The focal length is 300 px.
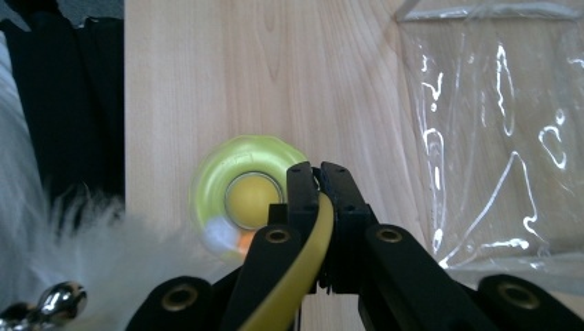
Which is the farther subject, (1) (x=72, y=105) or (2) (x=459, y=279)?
(1) (x=72, y=105)

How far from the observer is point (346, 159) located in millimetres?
255

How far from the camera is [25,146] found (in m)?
0.273

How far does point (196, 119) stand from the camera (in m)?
0.247

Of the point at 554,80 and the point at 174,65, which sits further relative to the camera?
the point at 554,80

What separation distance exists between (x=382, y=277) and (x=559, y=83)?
1.154ft

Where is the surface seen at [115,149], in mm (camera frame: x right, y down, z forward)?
(-171, -15, 289)

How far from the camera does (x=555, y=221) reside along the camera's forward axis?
0.864ft

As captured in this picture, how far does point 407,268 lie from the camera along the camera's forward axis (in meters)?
0.060

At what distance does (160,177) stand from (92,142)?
4.11 inches

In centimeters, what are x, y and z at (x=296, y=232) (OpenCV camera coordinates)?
(0.1, 1.6, 7.4)

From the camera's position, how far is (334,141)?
25.7cm

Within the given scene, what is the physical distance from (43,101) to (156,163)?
151 millimetres

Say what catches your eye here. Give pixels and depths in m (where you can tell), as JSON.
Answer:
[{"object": "feathers", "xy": [103, 269], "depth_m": 0.224}, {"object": "disc", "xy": [245, 189]}, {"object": "yellow strap", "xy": [310, 262]}, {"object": "small metal bell", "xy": [58, 301]}]

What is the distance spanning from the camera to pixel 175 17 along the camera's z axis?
0.264 meters

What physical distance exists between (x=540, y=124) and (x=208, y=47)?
1.035 ft

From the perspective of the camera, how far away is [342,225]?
8.0cm

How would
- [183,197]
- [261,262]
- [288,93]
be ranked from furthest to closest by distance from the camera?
[288,93]
[183,197]
[261,262]
